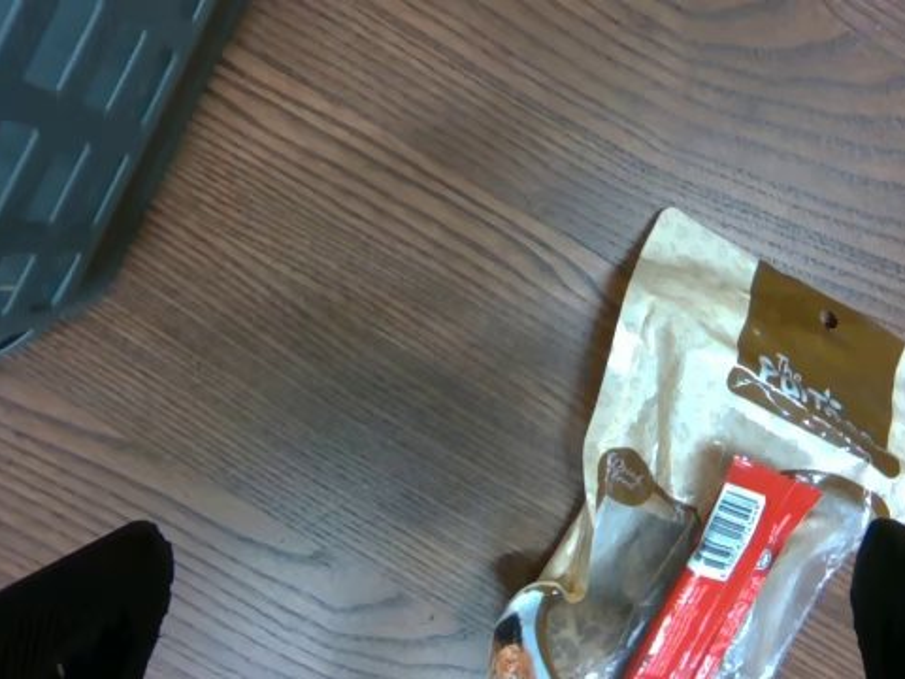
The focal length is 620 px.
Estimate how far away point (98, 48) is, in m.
0.157
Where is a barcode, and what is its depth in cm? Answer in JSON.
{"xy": [740, 506], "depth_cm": 20.3}
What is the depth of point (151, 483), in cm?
25.7
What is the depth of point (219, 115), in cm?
24.2
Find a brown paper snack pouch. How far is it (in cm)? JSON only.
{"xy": [755, 374], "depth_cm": 21.2}
